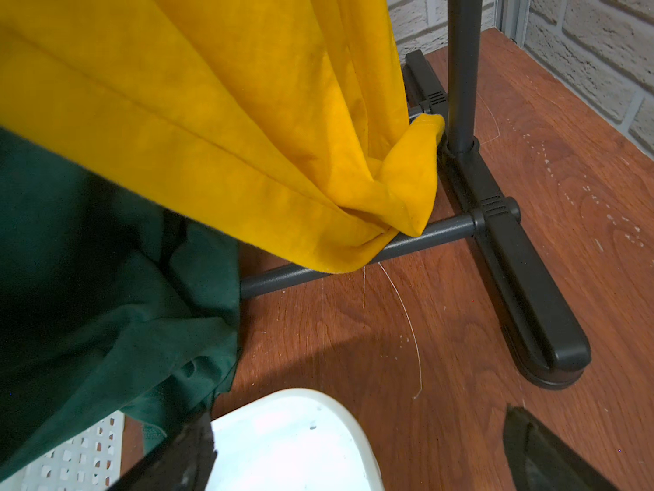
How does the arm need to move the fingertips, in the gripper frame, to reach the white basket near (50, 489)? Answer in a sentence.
In gripper coordinates, the offset from the fingertips to the white basket near (50, 489) is 0.191 m left, 0.111 m down and 0.038 m forward.
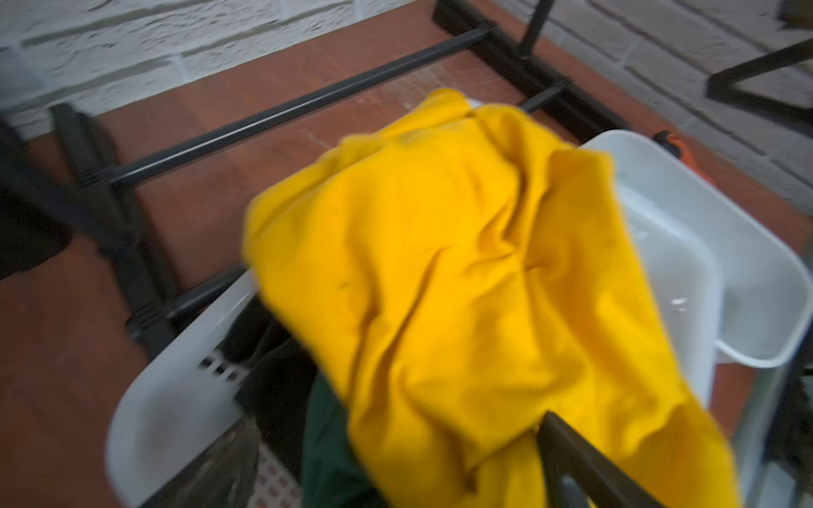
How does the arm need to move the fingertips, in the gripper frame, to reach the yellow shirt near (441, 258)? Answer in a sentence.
In gripper coordinates, the offset from the fingertips to the yellow shirt near (441, 258) is 0.019 m right, 0.030 m up and 0.055 m forward.
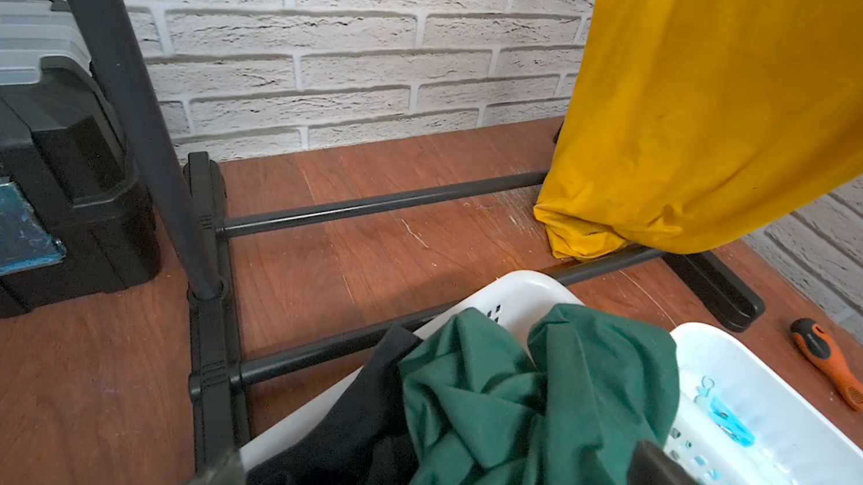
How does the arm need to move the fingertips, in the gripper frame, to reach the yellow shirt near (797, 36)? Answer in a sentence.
In gripper coordinates, the offset from the fingertips to the yellow shirt near (797, 36) is 0.277 m right, 0.082 m up and 0.271 m forward.
